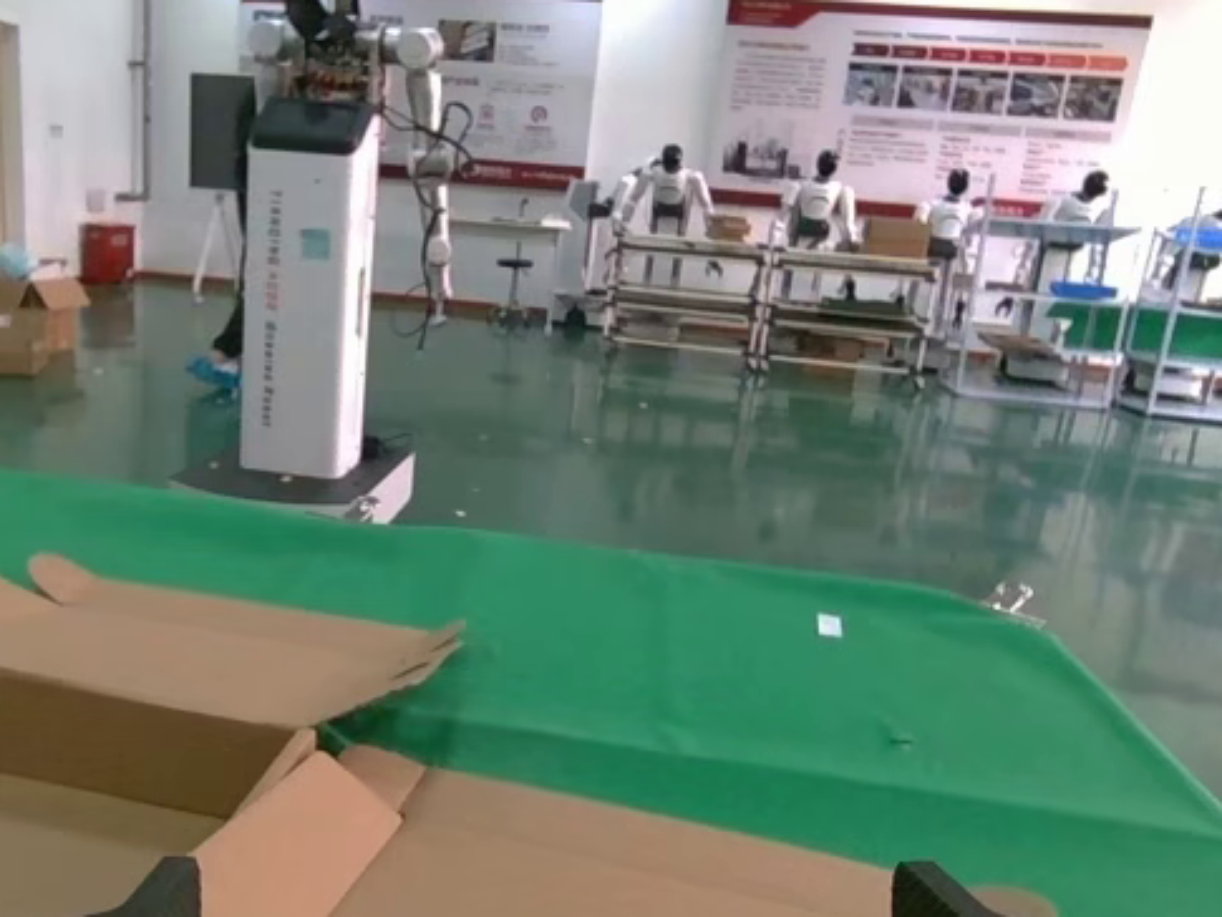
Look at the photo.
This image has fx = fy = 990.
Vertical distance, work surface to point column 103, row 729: 34 mm
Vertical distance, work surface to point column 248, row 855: 55 mm
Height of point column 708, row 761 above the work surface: 0 mm
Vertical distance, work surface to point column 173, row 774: 19 mm
